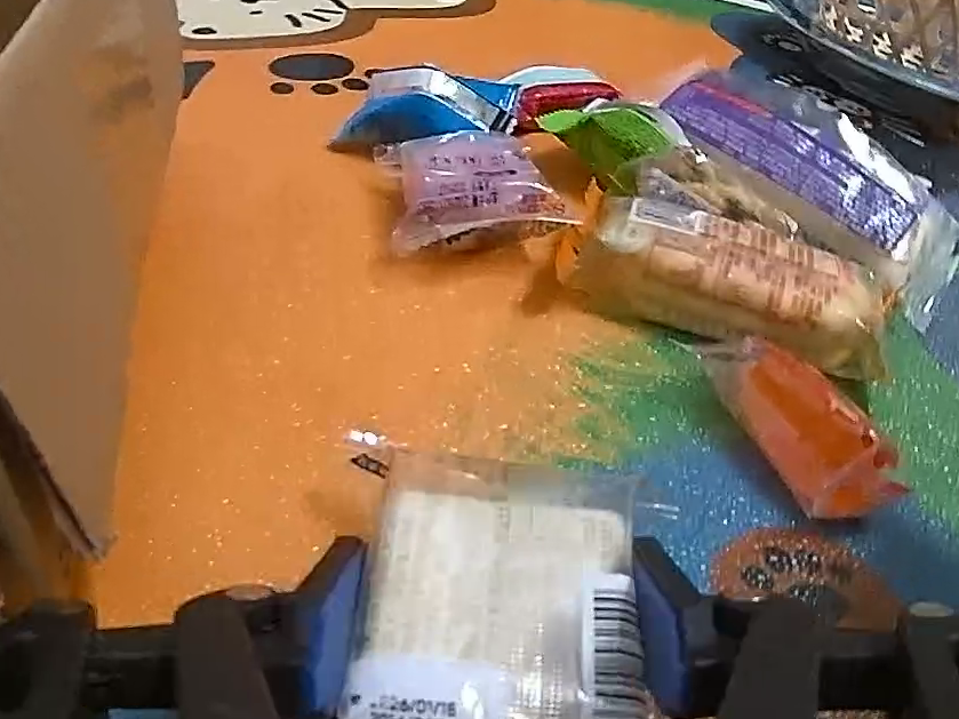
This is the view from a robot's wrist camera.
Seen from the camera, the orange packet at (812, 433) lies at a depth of 194 mm.
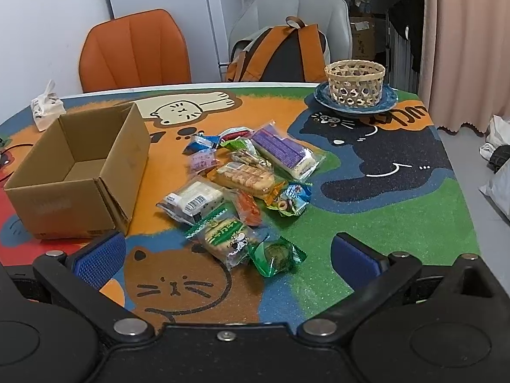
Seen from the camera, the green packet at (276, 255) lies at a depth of 301 mm.
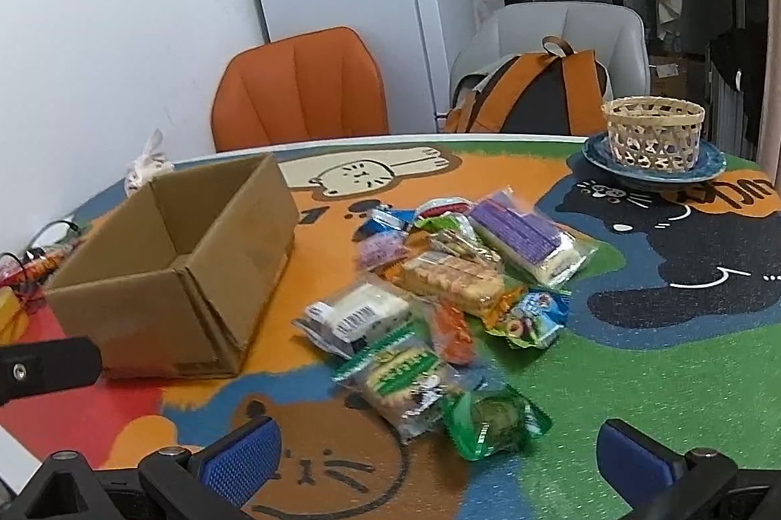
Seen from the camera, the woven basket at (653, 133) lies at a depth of 436 mm.
